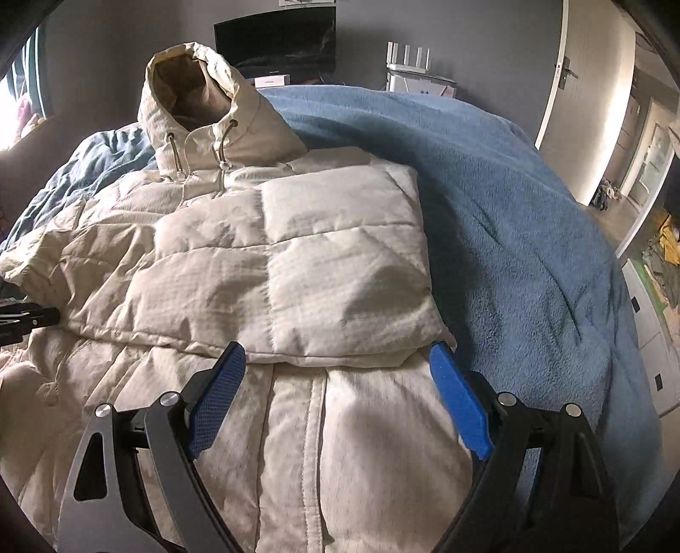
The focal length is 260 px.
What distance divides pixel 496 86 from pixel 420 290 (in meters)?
1.823

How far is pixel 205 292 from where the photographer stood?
0.187 m

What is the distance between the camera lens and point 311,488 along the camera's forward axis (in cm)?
10.9

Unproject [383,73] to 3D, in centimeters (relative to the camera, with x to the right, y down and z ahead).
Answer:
(26.8, -123.7, 120.6)

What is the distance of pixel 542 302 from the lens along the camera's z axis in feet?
0.708

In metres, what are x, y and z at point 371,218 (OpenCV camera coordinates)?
(0.029, -0.054, 0.231)

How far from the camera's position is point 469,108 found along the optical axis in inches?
20.01

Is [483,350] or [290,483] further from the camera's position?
[483,350]

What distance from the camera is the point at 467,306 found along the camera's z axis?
0.220m

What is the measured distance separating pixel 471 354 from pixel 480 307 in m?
0.051

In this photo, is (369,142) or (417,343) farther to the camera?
(369,142)

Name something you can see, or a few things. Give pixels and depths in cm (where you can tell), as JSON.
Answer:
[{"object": "white router", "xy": [407, 59], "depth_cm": 110.0}, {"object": "door", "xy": [557, 72]}, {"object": "dark screen", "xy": [276, 43]}, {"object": "cream hooded puffer jacket", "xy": [264, 272], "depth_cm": 20.0}, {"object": "blue blanket", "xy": [510, 221], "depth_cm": 29.7}]

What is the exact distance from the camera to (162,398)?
65 mm

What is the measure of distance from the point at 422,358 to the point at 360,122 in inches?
16.17

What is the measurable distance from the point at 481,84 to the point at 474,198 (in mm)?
1560

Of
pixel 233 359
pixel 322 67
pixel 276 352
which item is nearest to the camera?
pixel 233 359

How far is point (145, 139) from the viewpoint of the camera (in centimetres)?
48.1

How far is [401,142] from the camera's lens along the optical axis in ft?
1.232
